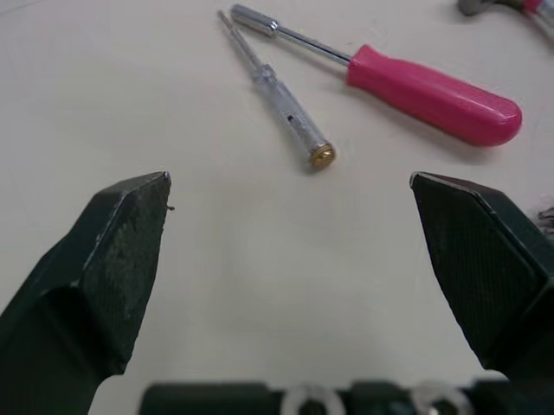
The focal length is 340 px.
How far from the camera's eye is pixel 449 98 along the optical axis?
172 mm

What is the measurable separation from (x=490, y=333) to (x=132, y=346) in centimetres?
7.1

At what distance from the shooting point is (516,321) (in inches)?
2.30

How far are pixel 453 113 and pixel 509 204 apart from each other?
0.399ft

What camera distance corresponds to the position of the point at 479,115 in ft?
0.542

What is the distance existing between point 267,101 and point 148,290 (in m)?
0.152

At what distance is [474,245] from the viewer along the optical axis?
0.068 meters

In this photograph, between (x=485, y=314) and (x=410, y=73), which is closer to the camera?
(x=485, y=314)

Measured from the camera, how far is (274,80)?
0.210m

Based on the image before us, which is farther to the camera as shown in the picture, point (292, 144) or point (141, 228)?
point (292, 144)

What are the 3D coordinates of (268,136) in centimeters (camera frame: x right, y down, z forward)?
(-0.4, -3.9, 19.1)

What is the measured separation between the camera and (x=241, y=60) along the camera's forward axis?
226 millimetres

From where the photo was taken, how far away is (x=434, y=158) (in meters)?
0.172

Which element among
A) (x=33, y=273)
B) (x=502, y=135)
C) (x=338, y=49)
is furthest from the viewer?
(x=338, y=49)

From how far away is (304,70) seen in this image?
214 millimetres

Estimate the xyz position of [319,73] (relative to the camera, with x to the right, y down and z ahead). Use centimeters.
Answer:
(2.8, -8.2, 21.2)

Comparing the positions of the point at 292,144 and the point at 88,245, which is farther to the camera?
the point at 292,144

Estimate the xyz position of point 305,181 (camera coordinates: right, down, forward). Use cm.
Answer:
(1.6, -1.2, 17.3)

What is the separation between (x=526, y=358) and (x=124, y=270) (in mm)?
75

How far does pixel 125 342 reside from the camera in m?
0.066

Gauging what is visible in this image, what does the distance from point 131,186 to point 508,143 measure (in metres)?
0.182

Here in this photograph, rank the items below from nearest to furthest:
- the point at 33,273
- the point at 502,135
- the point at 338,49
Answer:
the point at 33,273 → the point at 502,135 → the point at 338,49
